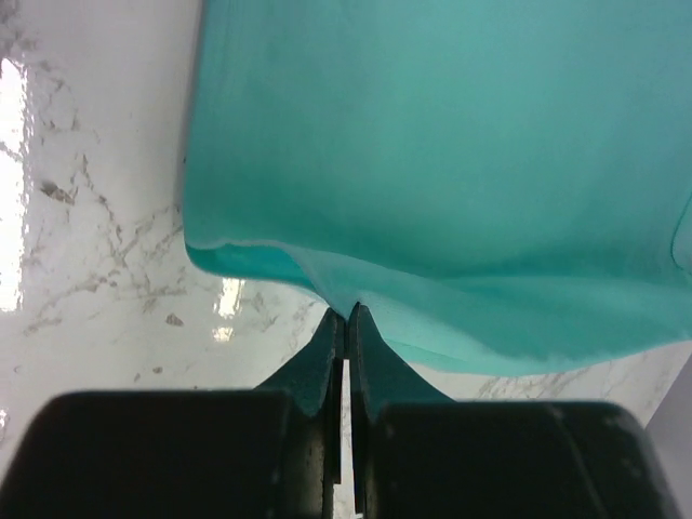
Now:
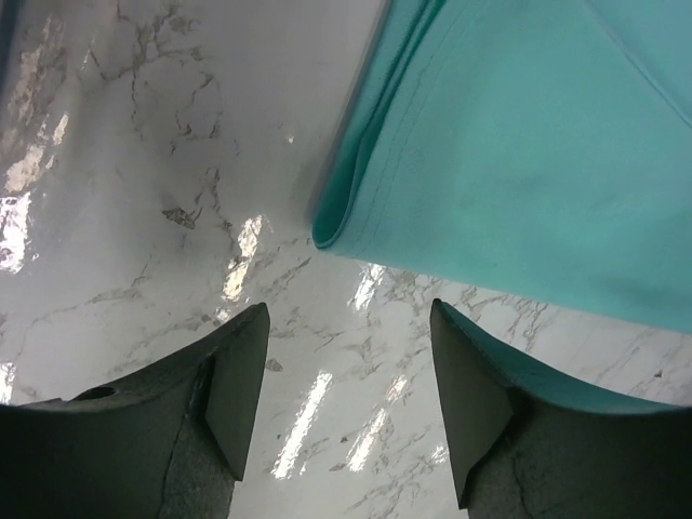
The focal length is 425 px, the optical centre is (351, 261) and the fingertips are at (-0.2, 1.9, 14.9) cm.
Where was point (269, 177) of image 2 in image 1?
[131, 159]
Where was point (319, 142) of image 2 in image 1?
[167, 128]
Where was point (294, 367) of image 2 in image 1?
[194, 321]
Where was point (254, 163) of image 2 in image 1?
[115, 148]
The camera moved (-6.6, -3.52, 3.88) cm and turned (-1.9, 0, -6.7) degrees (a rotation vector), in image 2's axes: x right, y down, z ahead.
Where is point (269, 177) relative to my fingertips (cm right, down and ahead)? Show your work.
In image 1: (131, 159)
Lens distortion: small
Corrected for the turn = (131, 159) rotated by (1.9, 0, 6.7) degrees = (143, 119)
Disparity in x = 143 - 269 = -126 px
Pixels from centre = 143 - 351 = -208 px
Depth = (focal length · move right - pixels from centre · move ahead) / disparity = (425 · (-6.6) - (-208) · 3.88) / (-126) = (-2805 - (-807.04)) / (-126) = -1997.96 / (-126) = 15.9 cm
Right of the camera = (x - centre x) · depth / focal length = (269 - 351) · 15.9 / 425 = -3.1 cm
Down from the camera = (y - centre y) · depth / focal length = (177 - 261) · 15.9 / 425 = -3.1 cm
From the fingertips = (right, down, depth) - fingertips = (-3.1, -3.1, 15.9) - (-0.2, 1.9, 14.9) = (-2.9, -5.0, 1.0) cm
If I closed now, would that point be between the fingertips? no
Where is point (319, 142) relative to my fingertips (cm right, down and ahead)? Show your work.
In image 1: (167, 128)
Lens distortion: small
Corrected for the turn = (167, 128) rotated by (1.9, 0, 6.7) degrees = (183, 91)
Disparity in x = 183 - 319 = -136 px
Pixels from centre = 183 - 351 = -168 px
Depth = (focal length · move right - pixels from centre · move ahead) / disparity = (425 · (-6.6) - (-168) · 3.88) / (-136) = (-2805 - (-651.84)) / (-136) = -2153.16 / (-136) = 15.8 cm
Right of the camera = (x - centre x) · depth / focal length = (319 - 351) · 15.8 / 425 = -1.2 cm
Down from the camera = (y - centre y) · depth / focal length = (142 - 261) · 15.8 / 425 = -4.4 cm
From the fingertips = (right, down, depth) - fingertips = (-1.2, -4.4, 15.8) - (-0.2, 1.9, 14.9) = (-1.0, -6.3, 0.9) cm
If I closed now, would that point be between the fingertips? no
